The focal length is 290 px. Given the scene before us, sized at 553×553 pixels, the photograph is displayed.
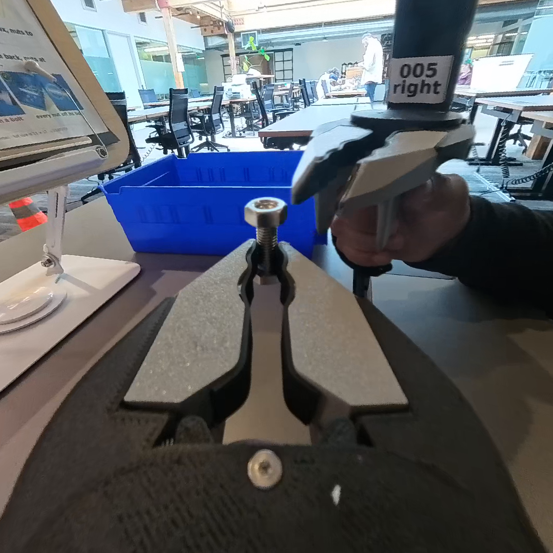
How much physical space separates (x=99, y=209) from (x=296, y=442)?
602mm

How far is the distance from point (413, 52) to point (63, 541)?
269 millimetres

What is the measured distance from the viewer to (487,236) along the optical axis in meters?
0.254

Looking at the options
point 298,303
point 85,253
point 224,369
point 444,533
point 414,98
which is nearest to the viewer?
point 444,533

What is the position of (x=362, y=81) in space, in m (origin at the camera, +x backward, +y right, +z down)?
(-4.069, 1.224, -2.802)

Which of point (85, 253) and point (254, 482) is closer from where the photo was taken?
point (254, 482)

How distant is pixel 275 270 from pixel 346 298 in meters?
0.046

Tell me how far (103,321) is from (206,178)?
336 millimetres

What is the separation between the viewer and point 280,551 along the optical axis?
4.2 cm

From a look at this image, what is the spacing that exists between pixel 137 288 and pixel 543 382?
39.4 centimetres

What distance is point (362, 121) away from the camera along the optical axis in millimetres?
195

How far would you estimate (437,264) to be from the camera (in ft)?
0.889

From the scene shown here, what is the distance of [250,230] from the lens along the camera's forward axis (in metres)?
0.360

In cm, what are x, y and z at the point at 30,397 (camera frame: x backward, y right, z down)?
(-22.4, -19.6, 9.6)

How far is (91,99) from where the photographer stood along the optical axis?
12.13 inches

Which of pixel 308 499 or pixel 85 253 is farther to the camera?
pixel 85 253

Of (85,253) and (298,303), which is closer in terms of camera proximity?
(298,303)

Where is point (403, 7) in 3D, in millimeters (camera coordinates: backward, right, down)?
(-176, 78, -167)

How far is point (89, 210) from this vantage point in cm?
57.9

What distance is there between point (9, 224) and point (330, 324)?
3.612 meters

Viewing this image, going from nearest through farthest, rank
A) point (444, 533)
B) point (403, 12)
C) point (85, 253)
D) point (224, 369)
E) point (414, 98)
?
point (444, 533) → point (224, 369) → point (403, 12) → point (414, 98) → point (85, 253)

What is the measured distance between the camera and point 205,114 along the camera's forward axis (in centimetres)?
429.4

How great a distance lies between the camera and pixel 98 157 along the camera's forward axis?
11.00 inches
